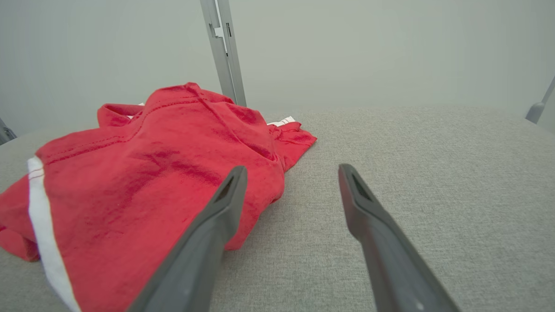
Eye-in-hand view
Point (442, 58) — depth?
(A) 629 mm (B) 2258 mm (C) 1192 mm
(A) 629 mm
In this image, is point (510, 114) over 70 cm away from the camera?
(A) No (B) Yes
(A) No
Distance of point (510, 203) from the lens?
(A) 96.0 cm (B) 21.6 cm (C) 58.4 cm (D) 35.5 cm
(B) 21.6 cm
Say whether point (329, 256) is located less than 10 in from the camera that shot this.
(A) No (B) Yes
(B) Yes
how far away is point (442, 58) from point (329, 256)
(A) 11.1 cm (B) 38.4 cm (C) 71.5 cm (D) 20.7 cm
(C) 71.5 cm
